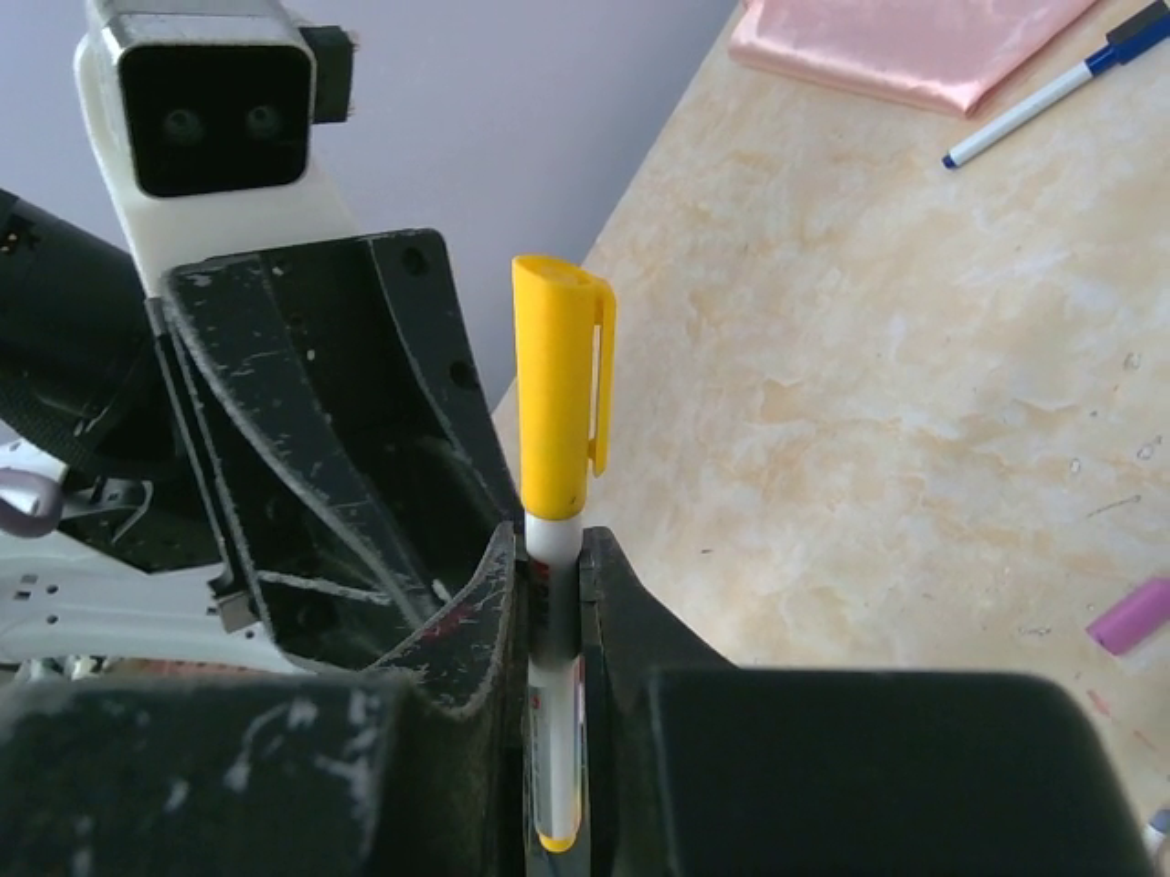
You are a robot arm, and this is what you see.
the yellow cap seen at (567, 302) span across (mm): 14
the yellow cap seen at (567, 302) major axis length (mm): 41
